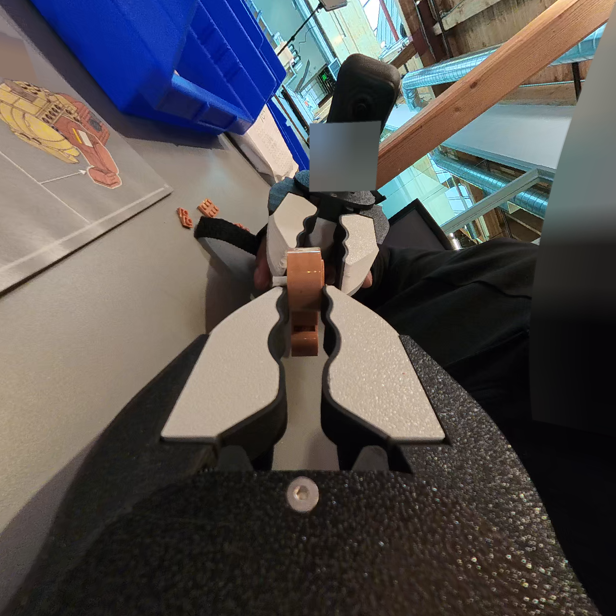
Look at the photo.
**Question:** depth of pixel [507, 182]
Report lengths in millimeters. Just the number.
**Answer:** 3525

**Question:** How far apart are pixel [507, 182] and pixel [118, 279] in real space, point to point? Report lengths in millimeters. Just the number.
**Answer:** 4599

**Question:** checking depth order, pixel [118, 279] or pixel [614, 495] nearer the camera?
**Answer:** pixel [118, 279]

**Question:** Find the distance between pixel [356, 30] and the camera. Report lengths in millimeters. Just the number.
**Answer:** 4882

